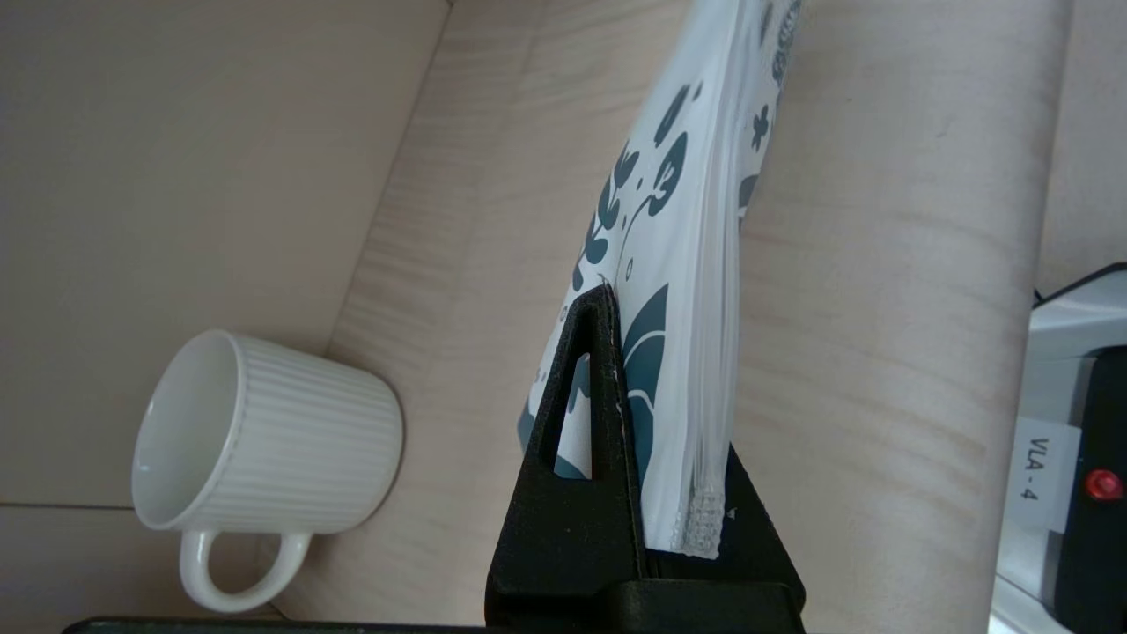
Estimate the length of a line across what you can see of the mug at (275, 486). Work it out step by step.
Actual size: about 11.6 cm
Edges: (136, 443), (368, 515)
Size in the image = sqrt((368 - 136)^2 + (515 - 443)^2) = 243 px
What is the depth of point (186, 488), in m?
0.284
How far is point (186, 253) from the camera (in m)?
0.326
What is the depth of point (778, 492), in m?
0.207
